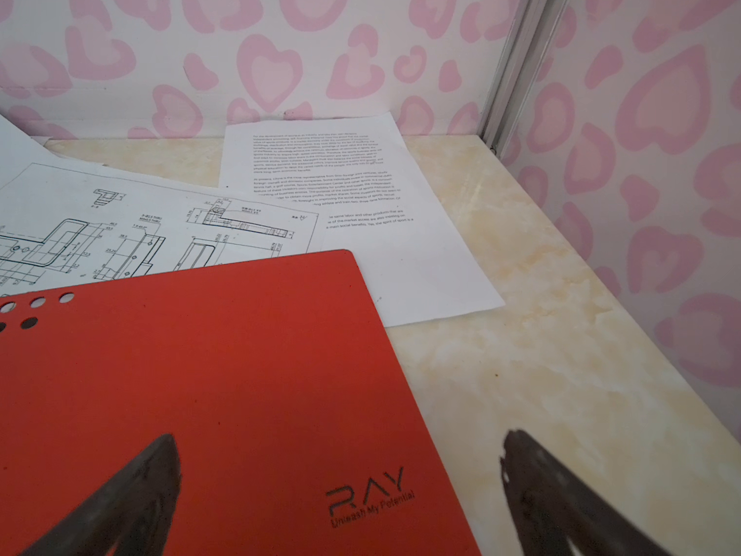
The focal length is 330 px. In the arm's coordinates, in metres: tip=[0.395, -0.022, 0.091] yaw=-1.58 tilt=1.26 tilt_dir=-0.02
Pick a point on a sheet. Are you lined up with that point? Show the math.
Sheet: pixel (344, 166)
Going straight down, the gripper lands at: (330, 513)
Error right in the image ~ 0.010 m
Error up in the image ~ 0.293 m
Image right, in the arm's axes = (cos(yaw), sin(yaw)) = (cos(-1.58), sin(-1.58)) = (-0.009, -1.000)
Image up, in the arm's axes = (-sin(yaw), cos(yaw)) = (1.000, -0.009)
Move = error right * image right + error up * image up = 0.010 * (-0.009, -1.000) + 0.293 * (1.000, -0.009) = (0.293, -0.013) m
New position = tip + move = (0.395, -0.022) + (0.293, -0.013) = (0.688, -0.035) m
Distance to move = sqrt(0.293**2 + (-0.013)**2) = 0.293 m
Lined up (within 0.02 m)? 0.293 >= 0.02, so no
